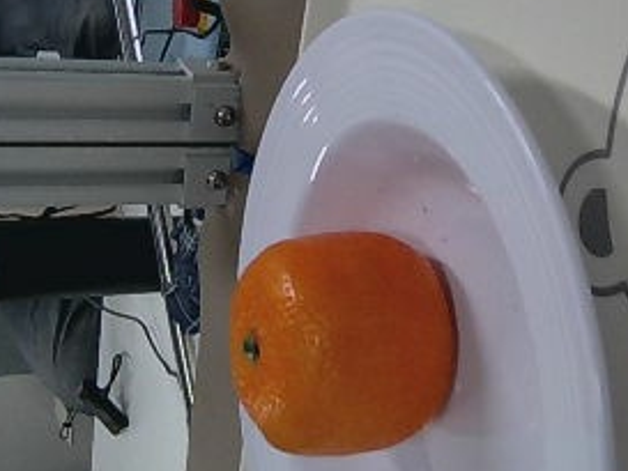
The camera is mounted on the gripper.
depth of the surface at (419, 325) ... 30.8 centimeters
sensor-to-surface at (249, 164) distance ... 47.5 centimeters
the surface at (175, 267) camera depth ... 84.0 centimeters
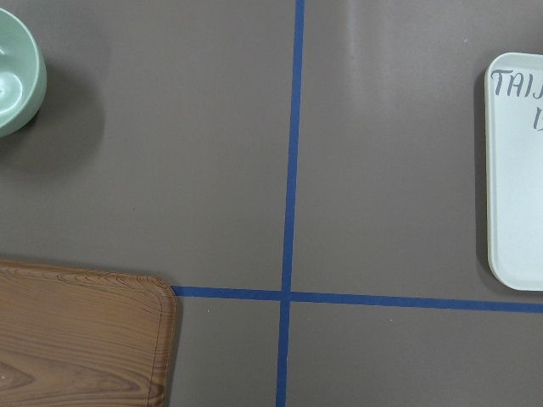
depth of the surface at (321, 118) ... 44.0 centimeters
sensor-to-surface at (208, 384) distance ... 39.4 centimeters
the surface at (447, 242) camera depth ... 43.0 centimeters
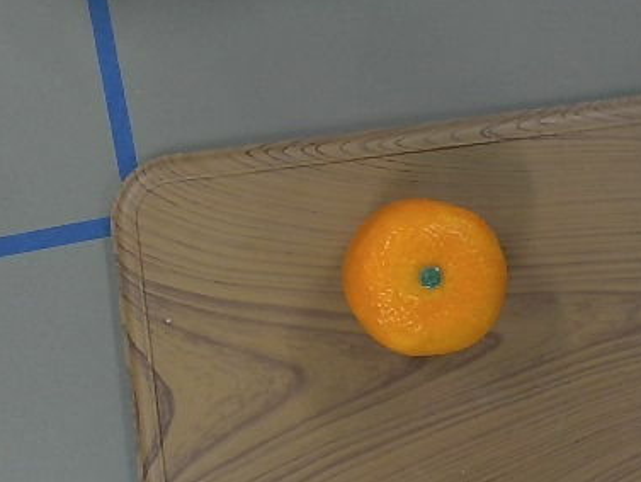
depth of the surface at (505, 38) ... 40.1 centimeters
sensor-to-surface at (209, 435) distance ... 37.8 centimeters
the surface at (92, 348) camera depth ... 38.6 centimeters
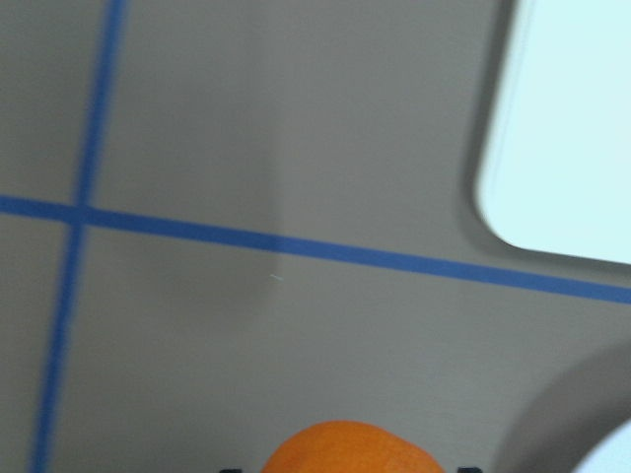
depth of the surface at (112, 19) ... 23.9 centimeters
sensor-to-surface at (172, 160) distance ... 24.8 centimeters
the surface at (605, 370) camera depth ... 28.1 centimeters
